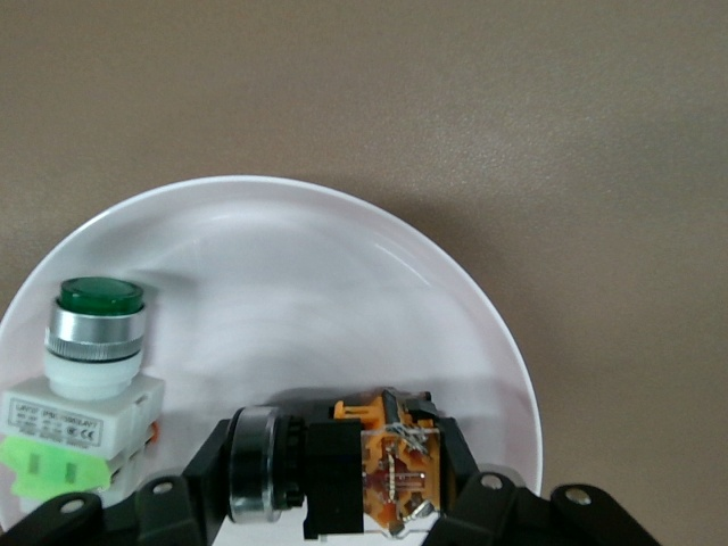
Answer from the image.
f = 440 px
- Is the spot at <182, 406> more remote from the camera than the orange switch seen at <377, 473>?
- Yes
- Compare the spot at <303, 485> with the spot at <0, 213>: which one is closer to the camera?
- The spot at <303, 485>, by the look of it.
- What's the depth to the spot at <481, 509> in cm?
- About 9.9 cm from the camera.
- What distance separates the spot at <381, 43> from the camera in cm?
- It's roughly 13.9 cm from the lens.
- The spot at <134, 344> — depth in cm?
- Roughly 13.7 cm.
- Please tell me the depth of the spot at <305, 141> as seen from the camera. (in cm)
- The spot at <305, 141> sits about 14.5 cm away.
